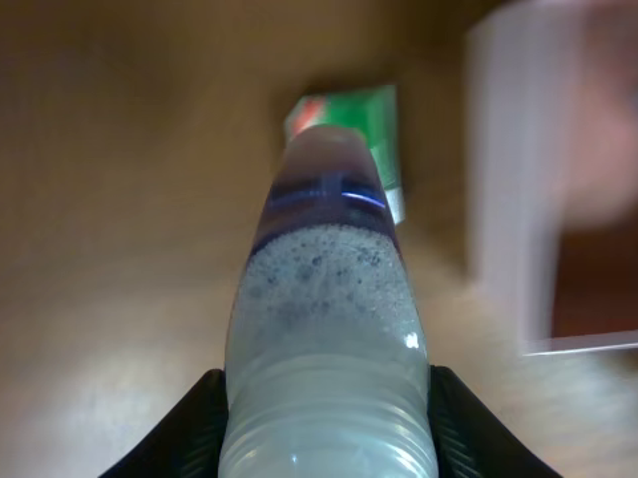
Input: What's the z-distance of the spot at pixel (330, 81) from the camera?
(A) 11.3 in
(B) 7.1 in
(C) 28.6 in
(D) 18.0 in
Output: (A)
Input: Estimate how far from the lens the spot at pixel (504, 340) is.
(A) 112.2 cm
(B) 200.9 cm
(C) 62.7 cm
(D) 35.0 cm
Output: (D)
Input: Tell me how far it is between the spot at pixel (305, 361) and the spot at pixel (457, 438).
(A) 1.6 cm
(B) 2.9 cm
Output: (B)
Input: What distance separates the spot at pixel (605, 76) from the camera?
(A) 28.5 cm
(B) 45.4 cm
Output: (A)
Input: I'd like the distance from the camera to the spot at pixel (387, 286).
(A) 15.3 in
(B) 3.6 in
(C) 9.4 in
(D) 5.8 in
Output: (B)
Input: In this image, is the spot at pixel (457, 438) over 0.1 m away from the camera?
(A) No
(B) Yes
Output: (A)
